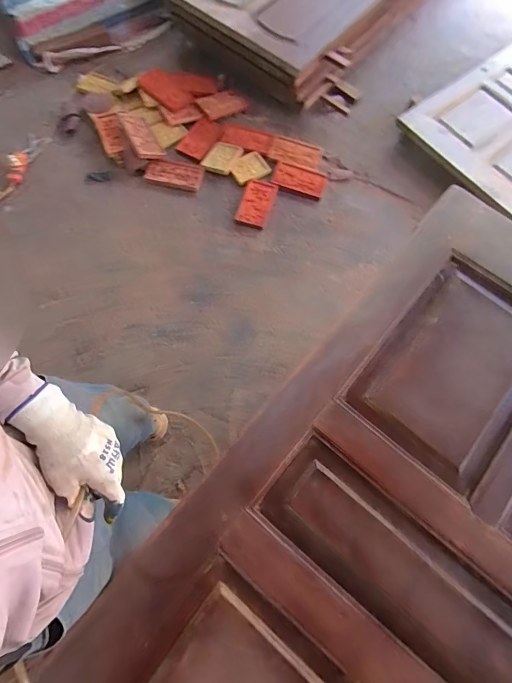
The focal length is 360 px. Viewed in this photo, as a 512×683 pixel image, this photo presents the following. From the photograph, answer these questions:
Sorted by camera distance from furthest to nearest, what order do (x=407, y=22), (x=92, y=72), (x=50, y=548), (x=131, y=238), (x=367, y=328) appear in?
(x=407, y=22), (x=92, y=72), (x=131, y=238), (x=367, y=328), (x=50, y=548)

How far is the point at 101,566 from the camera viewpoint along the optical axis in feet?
1.746

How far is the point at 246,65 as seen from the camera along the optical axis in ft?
5.708

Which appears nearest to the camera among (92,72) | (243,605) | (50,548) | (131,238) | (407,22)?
(50,548)

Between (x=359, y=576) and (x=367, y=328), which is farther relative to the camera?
(x=367, y=328)

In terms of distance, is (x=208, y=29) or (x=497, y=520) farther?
(x=208, y=29)

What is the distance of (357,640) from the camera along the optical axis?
1.820 ft

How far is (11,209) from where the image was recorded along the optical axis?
1597mm

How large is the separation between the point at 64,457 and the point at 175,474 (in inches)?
38.45

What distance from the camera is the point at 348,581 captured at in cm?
57.4

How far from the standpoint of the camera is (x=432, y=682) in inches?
21.25

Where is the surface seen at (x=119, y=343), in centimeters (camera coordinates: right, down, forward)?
(-53.6, 0.7, 140.7)

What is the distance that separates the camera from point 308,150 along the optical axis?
5.908 ft

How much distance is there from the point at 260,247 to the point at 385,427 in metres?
1.108

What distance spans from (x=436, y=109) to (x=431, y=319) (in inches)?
63.74

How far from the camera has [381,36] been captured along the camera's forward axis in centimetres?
193.4

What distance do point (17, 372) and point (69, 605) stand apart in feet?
1.164

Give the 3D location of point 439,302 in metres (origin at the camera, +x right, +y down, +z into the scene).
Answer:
(0.388, -0.082, 0.758)

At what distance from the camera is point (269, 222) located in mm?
1623

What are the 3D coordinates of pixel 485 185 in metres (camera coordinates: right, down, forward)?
(1.051, -0.716, 1.644)

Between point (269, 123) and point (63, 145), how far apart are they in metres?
1.024

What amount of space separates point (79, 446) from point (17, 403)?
0.076 metres

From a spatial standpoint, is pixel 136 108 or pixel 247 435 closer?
pixel 247 435
